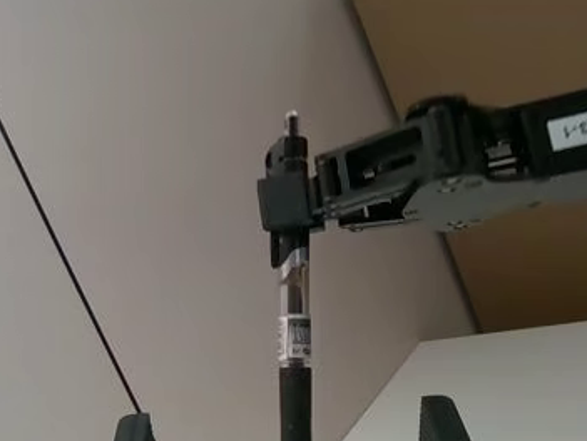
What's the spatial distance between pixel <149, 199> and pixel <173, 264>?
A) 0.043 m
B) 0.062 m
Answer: B
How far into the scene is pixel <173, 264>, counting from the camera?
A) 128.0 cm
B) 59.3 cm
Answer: B
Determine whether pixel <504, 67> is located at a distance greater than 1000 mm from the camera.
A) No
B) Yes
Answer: A
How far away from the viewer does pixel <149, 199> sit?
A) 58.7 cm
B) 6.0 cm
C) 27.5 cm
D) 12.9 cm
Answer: A
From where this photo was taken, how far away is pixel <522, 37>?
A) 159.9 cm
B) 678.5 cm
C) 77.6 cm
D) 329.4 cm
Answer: C
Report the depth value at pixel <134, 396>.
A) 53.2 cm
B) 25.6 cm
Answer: A
